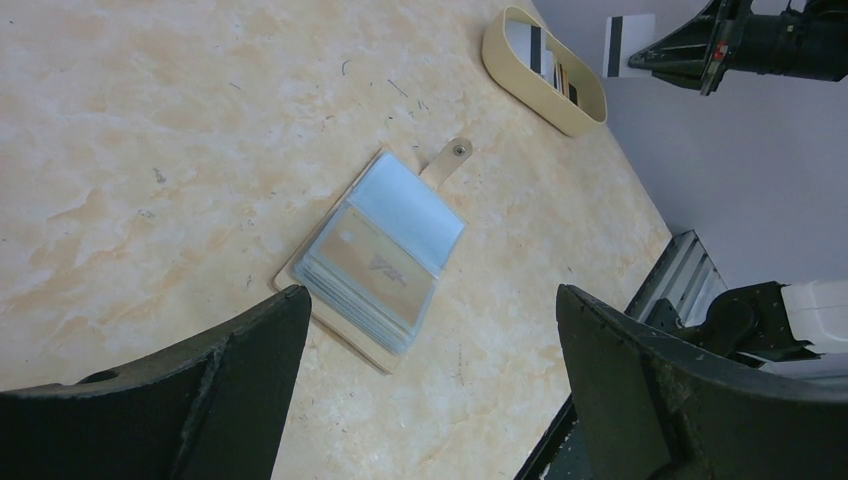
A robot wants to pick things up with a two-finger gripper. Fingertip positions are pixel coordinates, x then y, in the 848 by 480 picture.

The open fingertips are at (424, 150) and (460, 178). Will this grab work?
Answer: Yes

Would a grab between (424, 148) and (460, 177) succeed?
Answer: Yes

